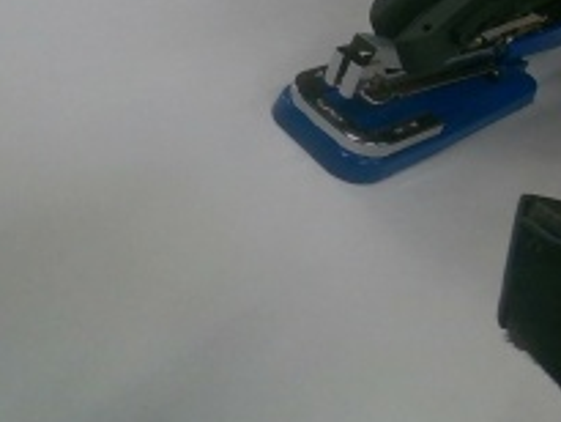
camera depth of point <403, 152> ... 24.7 cm.
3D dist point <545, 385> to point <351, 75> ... 12.0 cm.
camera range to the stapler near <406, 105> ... 25.7 cm.
